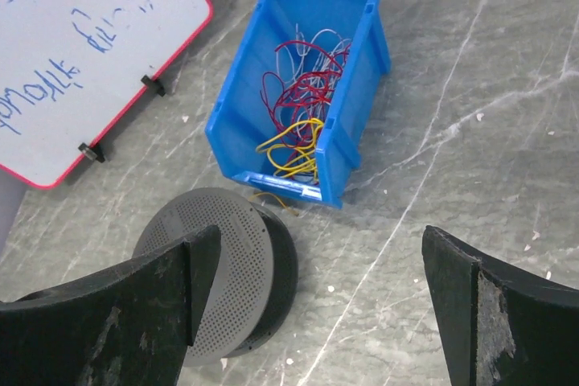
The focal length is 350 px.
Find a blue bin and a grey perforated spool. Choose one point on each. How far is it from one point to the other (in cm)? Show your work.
Blue bin: at (240, 126), depth: about 42.5 cm
Grey perforated spool: at (205, 207), depth: about 41.6 cm
Gap in the image plane: about 10.6 cm
Depth gap = 42.5 - 41.6 = 0.9 cm
Distance = sqrt(gap in the image plane^2 + depth gap^2) = sqrt(10.6^2 + 0.9^2) = 10.6 cm
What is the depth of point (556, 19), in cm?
41.4
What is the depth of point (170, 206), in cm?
43.5
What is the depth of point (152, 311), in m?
0.095
